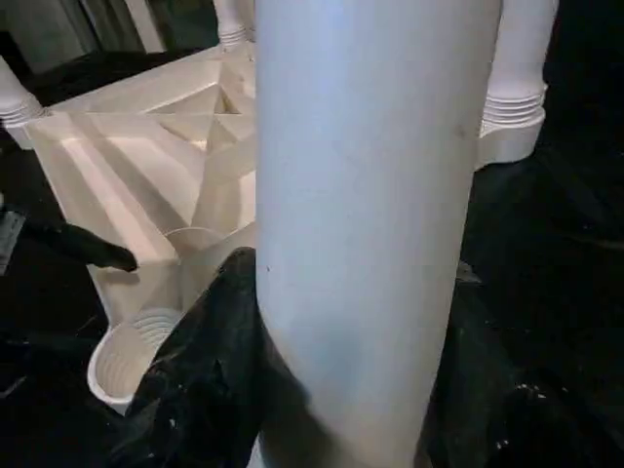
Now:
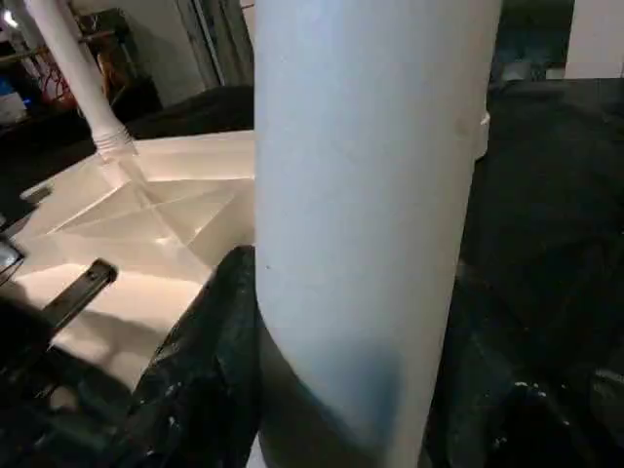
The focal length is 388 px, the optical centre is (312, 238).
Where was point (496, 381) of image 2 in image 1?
on the gripper
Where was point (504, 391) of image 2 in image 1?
on the gripper
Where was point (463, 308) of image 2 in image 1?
on the gripper
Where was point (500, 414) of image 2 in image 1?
on the gripper
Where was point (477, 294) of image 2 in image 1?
on the gripper
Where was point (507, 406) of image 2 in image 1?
on the gripper
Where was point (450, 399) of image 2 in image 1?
on the gripper
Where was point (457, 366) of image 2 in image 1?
on the gripper
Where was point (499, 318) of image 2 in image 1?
on the gripper
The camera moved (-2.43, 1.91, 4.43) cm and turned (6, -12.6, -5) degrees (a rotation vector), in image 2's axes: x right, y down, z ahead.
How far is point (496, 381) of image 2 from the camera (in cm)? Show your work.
Match in image 1: it moves with the camera, so can't triangulate
Depth: about 6.2 cm
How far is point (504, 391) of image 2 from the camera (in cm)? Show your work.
Match in image 1: it moves with the camera, so can't triangulate
Depth: about 6.1 cm
